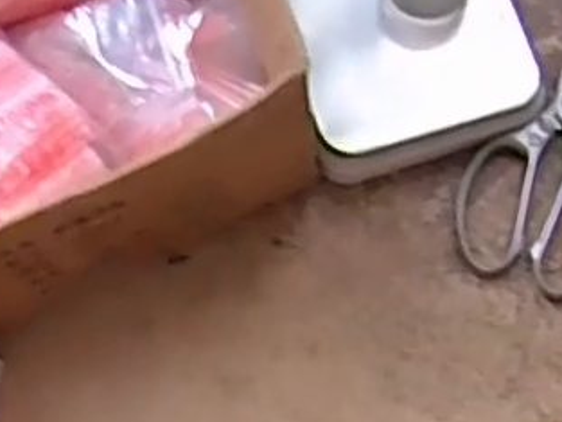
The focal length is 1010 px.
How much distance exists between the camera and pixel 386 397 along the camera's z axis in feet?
1.924

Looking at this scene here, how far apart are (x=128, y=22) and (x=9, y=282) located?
0.563 ft

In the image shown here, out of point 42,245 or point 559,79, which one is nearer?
point 42,245

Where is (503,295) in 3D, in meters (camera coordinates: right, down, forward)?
(0.135, 0.051, 0.605)

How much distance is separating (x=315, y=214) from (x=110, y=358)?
15.3 centimetres

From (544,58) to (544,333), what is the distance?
18.2 centimetres

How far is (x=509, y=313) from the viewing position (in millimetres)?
602

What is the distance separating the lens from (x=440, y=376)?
589 mm

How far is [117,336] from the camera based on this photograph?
0.601 meters

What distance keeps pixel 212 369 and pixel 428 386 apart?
0.129 m

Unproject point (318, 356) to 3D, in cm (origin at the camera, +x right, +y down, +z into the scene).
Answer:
(2.3, 8.7, 59.9)

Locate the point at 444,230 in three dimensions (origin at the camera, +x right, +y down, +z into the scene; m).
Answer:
(0.101, 0.012, 0.620)

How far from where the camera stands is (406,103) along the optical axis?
0.631m

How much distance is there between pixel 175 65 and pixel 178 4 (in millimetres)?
41

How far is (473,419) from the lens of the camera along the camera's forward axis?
1.895ft

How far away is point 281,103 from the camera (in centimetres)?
52.6

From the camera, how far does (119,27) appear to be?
608 millimetres

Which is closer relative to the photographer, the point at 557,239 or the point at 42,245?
the point at 42,245

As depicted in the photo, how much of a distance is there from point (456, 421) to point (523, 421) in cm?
4.0

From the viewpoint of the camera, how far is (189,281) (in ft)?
2.010
